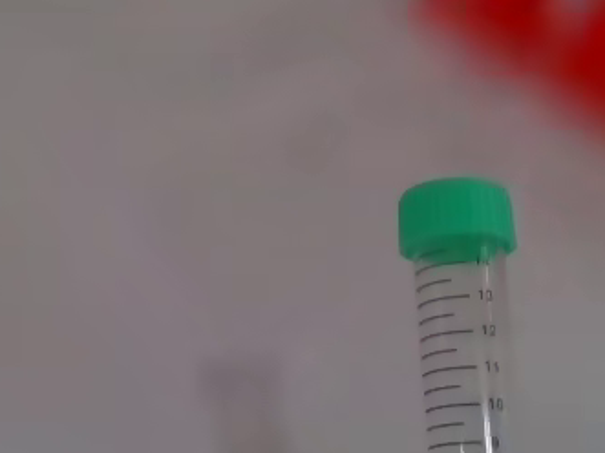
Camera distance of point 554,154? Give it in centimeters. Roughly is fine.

Estimated at 38 centimeters.

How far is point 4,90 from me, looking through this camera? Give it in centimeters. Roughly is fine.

Point 4,90 sits about 37 centimeters away.

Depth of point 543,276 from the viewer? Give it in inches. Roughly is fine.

That's 14 inches.

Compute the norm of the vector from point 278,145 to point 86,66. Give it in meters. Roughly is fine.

That's roughly 0.07 meters.

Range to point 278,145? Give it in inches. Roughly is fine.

About 15 inches.

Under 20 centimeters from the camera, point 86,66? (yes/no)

No

